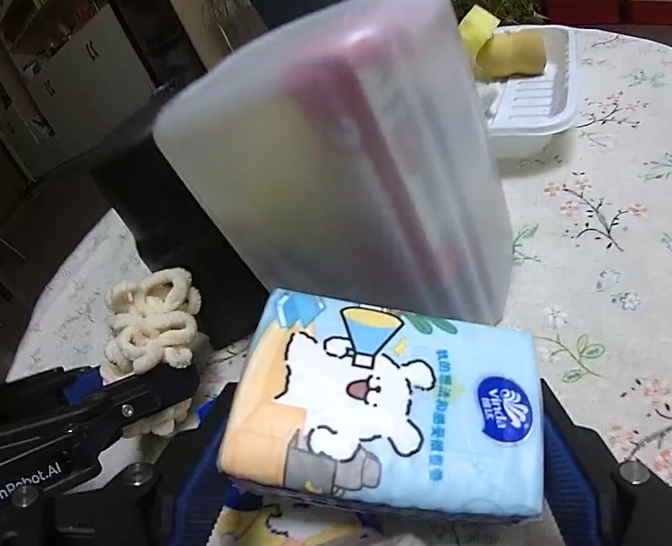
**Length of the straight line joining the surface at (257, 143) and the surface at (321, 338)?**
~58mm.

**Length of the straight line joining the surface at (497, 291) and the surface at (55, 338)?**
~343mm.

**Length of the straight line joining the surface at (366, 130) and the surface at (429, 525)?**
~120mm.

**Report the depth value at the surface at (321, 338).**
~101mm.

